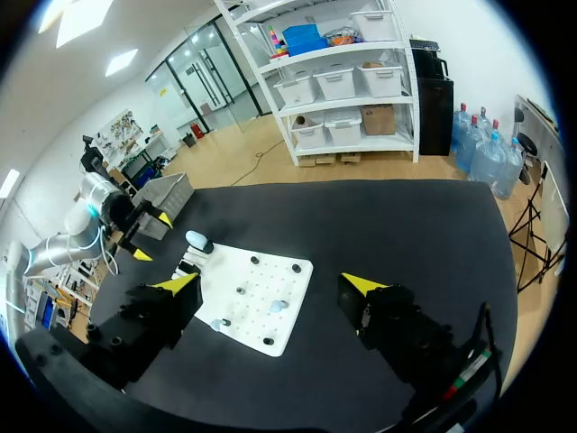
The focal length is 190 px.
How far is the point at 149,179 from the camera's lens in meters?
3.176

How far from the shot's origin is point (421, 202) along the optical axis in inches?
10.89

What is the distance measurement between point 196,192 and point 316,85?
1.315m

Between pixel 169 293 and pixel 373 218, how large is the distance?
1.042ft

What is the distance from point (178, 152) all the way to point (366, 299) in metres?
5.034

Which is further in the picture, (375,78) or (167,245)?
(375,78)

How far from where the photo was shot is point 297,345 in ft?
0.698

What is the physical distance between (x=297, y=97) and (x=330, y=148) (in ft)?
1.682

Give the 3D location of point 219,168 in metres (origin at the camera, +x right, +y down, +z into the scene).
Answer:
(-0.781, -0.576, 2.473)

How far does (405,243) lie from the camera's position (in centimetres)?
24.8

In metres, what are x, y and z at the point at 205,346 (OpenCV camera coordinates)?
(-0.123, 0.233, 0.248)

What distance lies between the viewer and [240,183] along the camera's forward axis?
6.579 feet

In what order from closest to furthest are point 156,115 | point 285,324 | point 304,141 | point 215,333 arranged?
point 285,324 → point 215,333 → point 304,141 → point 156,115

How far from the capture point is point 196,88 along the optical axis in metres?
3.269

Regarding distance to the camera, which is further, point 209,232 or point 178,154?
point 178,154

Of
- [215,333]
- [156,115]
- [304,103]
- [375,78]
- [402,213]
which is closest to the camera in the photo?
[215,333]

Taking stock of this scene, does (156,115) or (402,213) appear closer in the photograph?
(402,213)

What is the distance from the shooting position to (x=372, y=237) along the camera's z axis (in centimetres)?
28.0

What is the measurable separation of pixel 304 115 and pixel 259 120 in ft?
6.967

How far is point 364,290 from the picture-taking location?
0.257 ft

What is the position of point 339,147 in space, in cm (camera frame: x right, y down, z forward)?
(52.8, -53.5, 149.7)

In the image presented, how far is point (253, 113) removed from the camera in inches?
134.21

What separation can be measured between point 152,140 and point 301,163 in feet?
12.096
